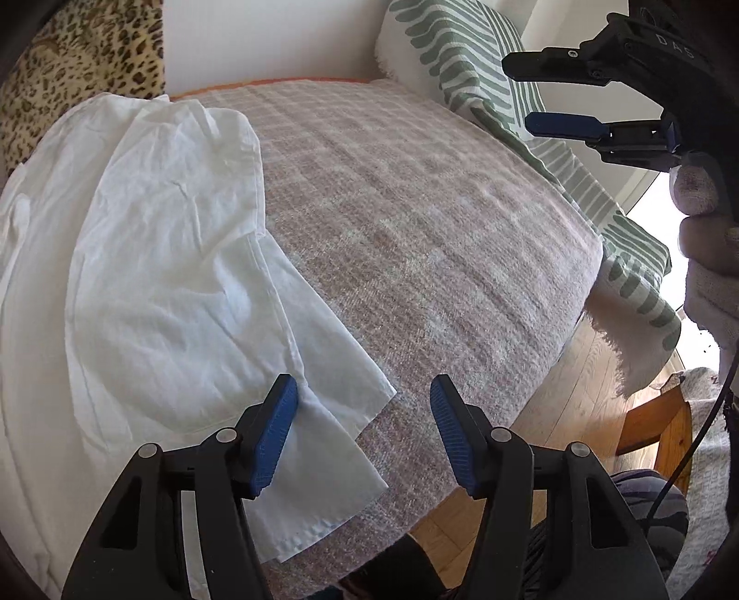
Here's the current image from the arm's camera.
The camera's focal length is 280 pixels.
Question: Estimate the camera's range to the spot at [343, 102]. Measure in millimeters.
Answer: 324 mm

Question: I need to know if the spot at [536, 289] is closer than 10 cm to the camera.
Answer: no

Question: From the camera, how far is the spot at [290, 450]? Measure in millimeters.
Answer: 100 mm

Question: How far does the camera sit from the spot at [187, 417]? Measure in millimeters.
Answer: 97 mm

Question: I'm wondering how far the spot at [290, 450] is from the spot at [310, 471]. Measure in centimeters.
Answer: 1.1 cm

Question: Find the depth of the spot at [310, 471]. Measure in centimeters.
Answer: 9.8 cm

